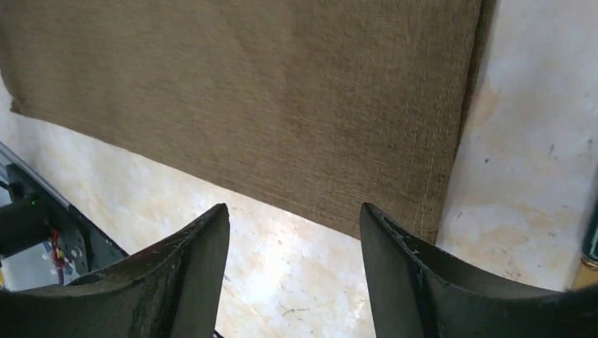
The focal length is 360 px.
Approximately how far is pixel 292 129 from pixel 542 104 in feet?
0.388

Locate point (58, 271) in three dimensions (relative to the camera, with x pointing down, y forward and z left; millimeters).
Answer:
(150, 521, 351)

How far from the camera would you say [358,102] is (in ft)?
0.561

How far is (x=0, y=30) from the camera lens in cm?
38.0

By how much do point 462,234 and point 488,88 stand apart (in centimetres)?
6.8

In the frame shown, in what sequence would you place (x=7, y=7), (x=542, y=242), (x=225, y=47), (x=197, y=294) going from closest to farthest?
(x=197, y=294)
(x=542, y=242)
(x=225, y=47)
(x=7, y=7)

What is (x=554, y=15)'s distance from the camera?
4.65 inches

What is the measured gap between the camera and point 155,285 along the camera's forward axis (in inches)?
2.85

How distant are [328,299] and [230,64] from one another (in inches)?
6.33

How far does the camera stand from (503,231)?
0.153m

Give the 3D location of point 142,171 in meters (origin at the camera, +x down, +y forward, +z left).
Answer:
(0.002, 0.311, 0.137)

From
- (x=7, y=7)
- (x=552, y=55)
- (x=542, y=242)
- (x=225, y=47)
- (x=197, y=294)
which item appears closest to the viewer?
(x=197, y=294)

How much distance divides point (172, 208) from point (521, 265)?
254 millimetres

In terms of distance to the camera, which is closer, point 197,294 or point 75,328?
point 75,328

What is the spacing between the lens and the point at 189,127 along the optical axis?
0.252 meters

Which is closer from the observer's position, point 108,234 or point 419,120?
point 419,120

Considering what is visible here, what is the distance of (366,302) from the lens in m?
0.215

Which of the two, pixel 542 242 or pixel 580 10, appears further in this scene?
pixel 542 242

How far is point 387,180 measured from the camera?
17.7 cm

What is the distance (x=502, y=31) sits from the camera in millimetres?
128

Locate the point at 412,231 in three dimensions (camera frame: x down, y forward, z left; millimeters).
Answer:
(32, 179, -57)

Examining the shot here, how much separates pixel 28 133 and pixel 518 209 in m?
0.518

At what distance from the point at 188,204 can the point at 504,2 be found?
248mm
